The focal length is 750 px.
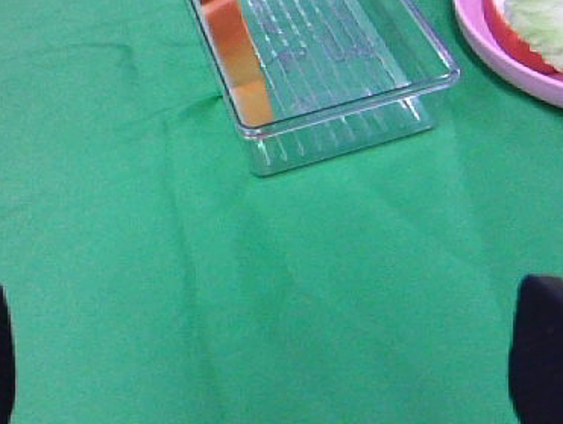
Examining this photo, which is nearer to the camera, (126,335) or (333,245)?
(126,335)

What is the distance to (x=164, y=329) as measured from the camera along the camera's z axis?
0.396 metres

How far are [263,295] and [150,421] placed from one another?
84 mm

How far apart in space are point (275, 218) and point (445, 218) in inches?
3.78

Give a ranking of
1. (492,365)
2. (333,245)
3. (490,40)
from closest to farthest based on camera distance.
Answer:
(492,365)
(333,245)
(490,40)

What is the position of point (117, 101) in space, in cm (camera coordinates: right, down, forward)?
(-11.0, -7.4, 49.3)

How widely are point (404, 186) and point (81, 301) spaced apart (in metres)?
0.193

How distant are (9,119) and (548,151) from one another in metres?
0.341

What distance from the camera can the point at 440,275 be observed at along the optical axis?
40.7cm

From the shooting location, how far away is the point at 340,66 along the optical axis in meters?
0.500

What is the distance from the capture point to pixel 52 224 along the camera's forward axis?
43.7 cm

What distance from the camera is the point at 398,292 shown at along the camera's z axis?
40.3 cm

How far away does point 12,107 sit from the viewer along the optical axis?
49.4 cm

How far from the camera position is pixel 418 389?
37.3 cm

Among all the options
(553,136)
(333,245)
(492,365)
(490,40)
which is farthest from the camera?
(490,40)

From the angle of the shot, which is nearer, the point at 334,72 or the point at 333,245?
the point at 333,245

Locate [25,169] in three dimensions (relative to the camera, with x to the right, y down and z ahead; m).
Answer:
(-0.160, -0.026, 0.462)

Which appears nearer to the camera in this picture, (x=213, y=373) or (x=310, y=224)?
(x=213, y=373)

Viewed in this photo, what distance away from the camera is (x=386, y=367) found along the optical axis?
38.0cm

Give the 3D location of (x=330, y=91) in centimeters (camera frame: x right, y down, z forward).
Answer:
(3.2, -7.8, 48.6)

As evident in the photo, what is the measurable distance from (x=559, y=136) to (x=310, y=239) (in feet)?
0.549

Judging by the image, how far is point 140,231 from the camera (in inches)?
16.99

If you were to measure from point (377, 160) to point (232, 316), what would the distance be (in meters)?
0.131
